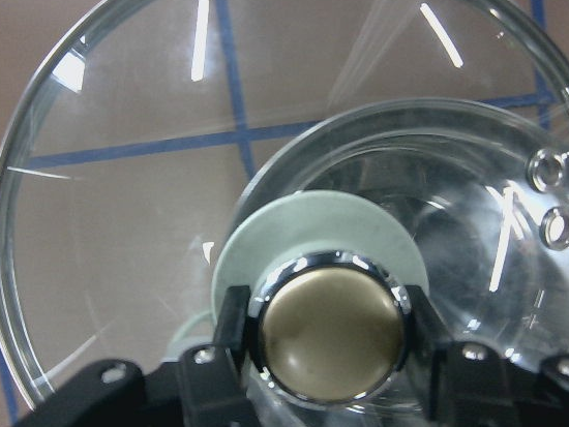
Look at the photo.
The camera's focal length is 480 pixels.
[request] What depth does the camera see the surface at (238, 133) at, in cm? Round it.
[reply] Approximately 39 centimeters.
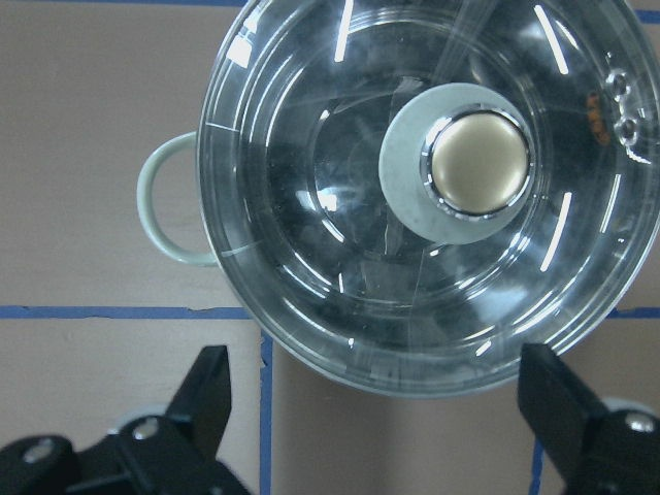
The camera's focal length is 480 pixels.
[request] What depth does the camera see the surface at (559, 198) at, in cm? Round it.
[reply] Approximately 29 centimeters.
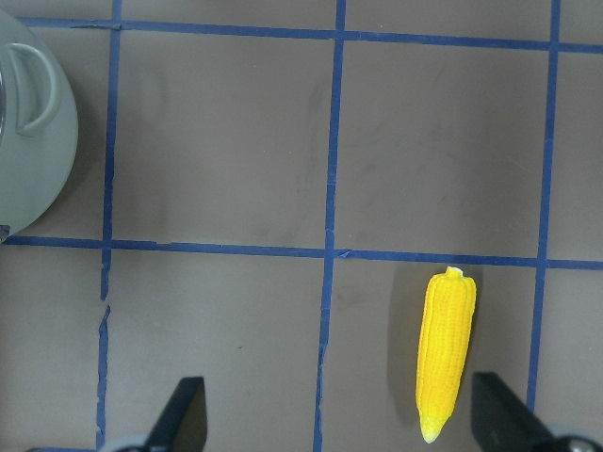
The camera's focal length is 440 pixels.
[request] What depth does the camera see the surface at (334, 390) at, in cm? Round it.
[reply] Approximately 49 centimeters.
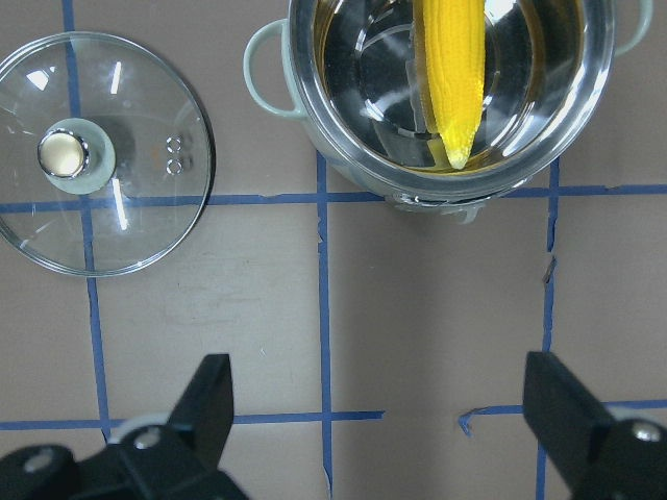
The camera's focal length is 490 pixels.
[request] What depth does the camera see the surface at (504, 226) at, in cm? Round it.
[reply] Approximately 50 centimeters.
